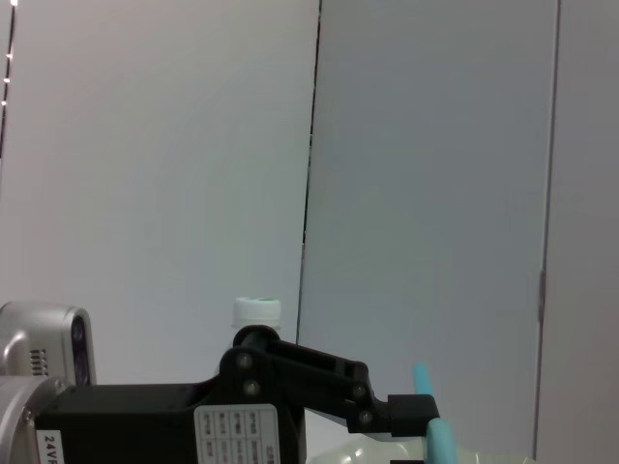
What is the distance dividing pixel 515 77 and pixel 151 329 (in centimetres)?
51.9

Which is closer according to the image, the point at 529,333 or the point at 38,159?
the point at 529,333

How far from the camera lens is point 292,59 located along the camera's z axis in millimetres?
850

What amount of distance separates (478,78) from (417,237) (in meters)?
0.185

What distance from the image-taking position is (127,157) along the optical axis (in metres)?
0.726

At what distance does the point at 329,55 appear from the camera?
33.44 inches

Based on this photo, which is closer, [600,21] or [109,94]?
[600,21]

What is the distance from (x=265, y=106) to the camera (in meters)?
0.828

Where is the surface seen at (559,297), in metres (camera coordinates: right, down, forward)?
(0.218, 0.057, 0.528)

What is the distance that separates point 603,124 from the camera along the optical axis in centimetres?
50.7

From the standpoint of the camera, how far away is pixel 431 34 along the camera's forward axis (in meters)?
0.680

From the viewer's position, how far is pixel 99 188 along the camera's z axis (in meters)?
0.708

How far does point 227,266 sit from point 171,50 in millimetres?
290

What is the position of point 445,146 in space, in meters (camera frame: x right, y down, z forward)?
(0.144, -0.097, 0.652)

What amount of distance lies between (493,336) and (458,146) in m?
0.205

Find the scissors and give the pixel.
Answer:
[440,436]

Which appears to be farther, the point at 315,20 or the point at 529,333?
the point at 315,20

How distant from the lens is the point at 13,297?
2.174 ft
